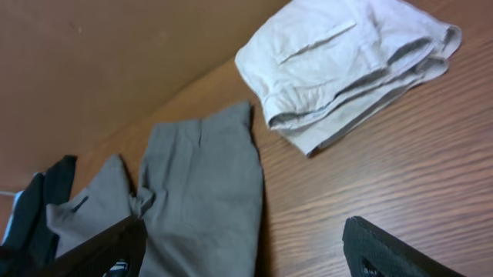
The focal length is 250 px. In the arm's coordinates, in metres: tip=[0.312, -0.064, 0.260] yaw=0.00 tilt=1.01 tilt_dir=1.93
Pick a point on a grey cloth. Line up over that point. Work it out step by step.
Grey cloth: at (196, 202)
Going straight down, the gripper lands at: (352, 257)
Gap right in the image ≈ -0.259 m
Gap up in the image ≈ 0.097 m
Image right, in the arm's axes = (cos(yaw), sin(yaw)) = (cos(0.00), sin(0.00)) = (1.000, 0.000)
Image up, in the arm's axes = (-sin(yaw), cos(yaw)) = (0.000, 1.000)
Move = gap right × image right + gap up × image up = -0.259 × (1.000, 0.000) + 0.097 × (0.000, 1.000) = (-0.259, 0.097) m
Target = tip + move = (0.312, -0.064) + (-0.259, 0.097) = (0.053, 0.033) m
Distance to move = √((-0.259)² + 0.097²) = 0.277 m
Lined up before the move (within 0.02 m)? 0.277 ≥ 0.02, so no
